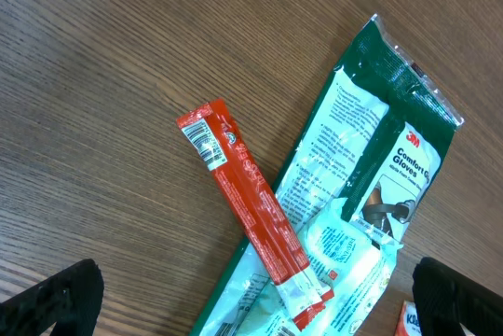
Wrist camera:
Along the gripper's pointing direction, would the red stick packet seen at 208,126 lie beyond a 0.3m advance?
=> Nope.
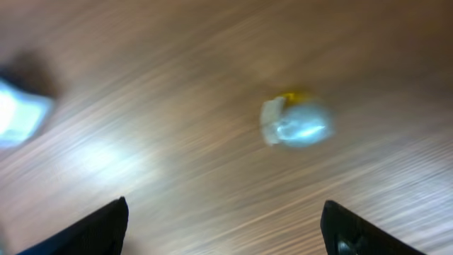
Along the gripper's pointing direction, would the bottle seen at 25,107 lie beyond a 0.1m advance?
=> Yep.
